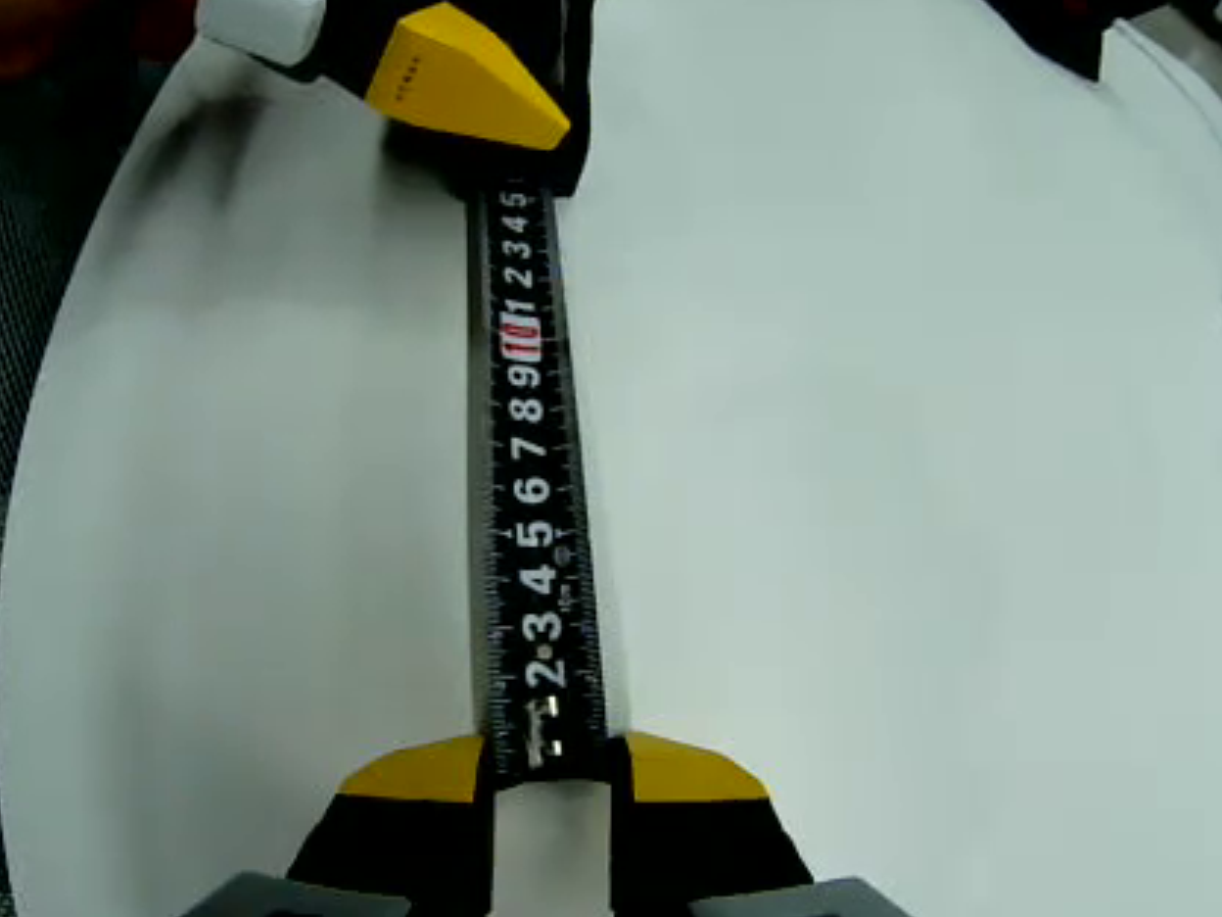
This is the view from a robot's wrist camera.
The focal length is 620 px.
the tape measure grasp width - 0.021 metres
